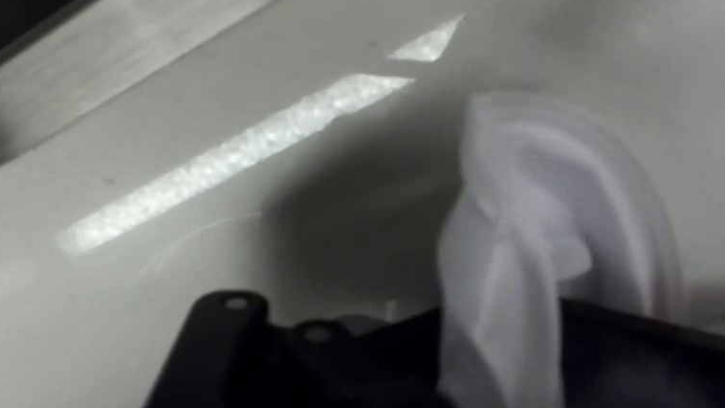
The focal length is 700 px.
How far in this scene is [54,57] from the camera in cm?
13.7

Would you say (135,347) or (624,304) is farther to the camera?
(135,347)

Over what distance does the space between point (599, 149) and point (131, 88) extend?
0.09m

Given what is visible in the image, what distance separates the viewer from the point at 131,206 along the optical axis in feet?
0.49

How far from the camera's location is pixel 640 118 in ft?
0.41

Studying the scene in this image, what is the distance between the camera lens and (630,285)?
14.0cm

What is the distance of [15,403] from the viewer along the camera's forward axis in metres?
0.18

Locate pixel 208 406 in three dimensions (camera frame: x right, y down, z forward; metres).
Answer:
(-0.022, 0.029, 0.102)

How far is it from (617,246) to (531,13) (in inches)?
1.99

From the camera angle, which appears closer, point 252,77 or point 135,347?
point 252,77

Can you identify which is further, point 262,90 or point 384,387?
point 262,90

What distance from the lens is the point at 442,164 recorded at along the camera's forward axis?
5.32 inches

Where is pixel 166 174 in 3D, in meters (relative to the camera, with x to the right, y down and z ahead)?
(-0.040, -0.006, 0.145)

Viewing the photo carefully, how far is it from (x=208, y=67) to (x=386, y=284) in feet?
0.19

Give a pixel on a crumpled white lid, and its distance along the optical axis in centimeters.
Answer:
[516, 225], 13.8 centimeters

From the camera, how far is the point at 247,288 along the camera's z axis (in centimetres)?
15.4

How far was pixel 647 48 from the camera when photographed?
0.393 feet
